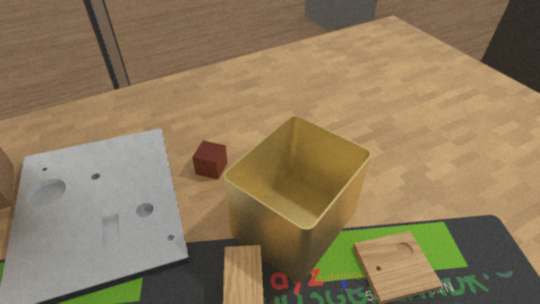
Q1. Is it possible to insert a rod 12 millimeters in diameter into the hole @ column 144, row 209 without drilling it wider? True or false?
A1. True.

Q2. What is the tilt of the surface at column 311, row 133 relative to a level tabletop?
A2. About 90°.

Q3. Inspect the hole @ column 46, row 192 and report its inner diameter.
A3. About 41 millimeters.

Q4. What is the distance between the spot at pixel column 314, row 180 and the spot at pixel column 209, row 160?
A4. About 130 millimeters.

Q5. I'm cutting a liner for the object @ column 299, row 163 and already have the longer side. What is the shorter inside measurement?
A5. About 95 millimeters.

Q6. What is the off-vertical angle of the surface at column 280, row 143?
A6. About 0°.

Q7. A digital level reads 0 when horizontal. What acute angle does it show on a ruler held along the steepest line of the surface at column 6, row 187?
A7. About 90°.

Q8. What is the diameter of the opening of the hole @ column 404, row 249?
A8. About 17 millimeters.

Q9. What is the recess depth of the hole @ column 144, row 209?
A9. About 11 millimeters.

